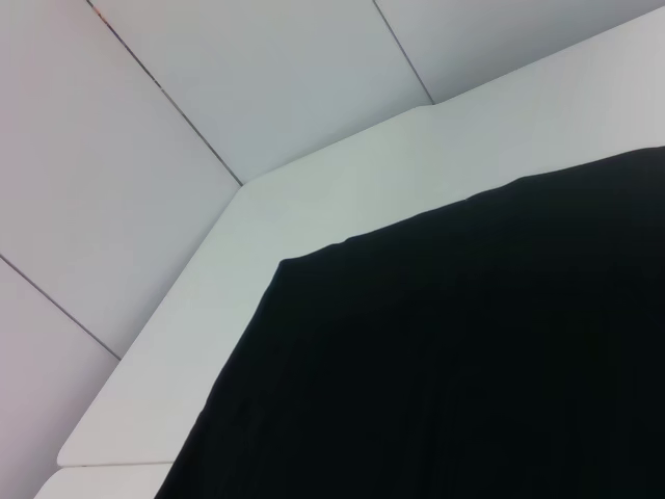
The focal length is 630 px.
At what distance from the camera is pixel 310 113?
1011 mm

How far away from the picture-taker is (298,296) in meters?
0.719

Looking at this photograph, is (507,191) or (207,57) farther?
(207,57)

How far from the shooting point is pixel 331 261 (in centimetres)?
73.5

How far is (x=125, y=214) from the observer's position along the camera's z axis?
96.6 centimetres

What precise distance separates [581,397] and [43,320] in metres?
0.716

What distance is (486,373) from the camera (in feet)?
1.532

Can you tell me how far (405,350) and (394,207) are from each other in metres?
0.245

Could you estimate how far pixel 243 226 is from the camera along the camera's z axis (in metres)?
0.989

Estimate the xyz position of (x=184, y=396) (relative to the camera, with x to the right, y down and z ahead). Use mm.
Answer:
(-175, 165, 718)

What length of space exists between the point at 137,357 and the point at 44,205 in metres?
0.246

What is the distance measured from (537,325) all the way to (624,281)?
0.068 m

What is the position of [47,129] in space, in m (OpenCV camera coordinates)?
(-0.413, -0.172, 0.899)

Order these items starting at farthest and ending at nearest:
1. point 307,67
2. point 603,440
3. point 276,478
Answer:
point 307,67 → point 276,478 → point 603,440

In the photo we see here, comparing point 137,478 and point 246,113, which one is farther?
point 246,113

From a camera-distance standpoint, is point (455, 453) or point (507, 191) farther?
point (507, 191)

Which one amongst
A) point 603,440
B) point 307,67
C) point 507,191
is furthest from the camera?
point 307,67

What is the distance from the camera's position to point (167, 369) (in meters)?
0.792

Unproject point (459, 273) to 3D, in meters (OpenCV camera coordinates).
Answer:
(0.110, 0.021, 0.575)

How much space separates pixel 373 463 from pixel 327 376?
12.2 cm

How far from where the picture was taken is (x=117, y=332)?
3.081 ft

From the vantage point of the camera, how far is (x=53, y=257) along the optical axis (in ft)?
2.884

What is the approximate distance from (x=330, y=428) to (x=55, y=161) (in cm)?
60.9
